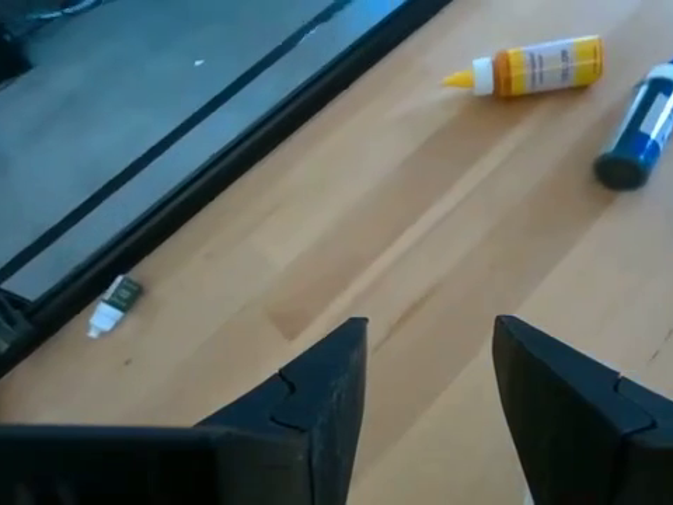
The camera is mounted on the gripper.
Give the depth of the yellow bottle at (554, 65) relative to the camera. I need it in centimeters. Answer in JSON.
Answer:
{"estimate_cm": 34.1}
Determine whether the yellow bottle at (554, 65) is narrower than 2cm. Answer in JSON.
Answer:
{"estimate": false}
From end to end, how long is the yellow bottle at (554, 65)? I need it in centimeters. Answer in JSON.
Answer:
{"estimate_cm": 11.8}
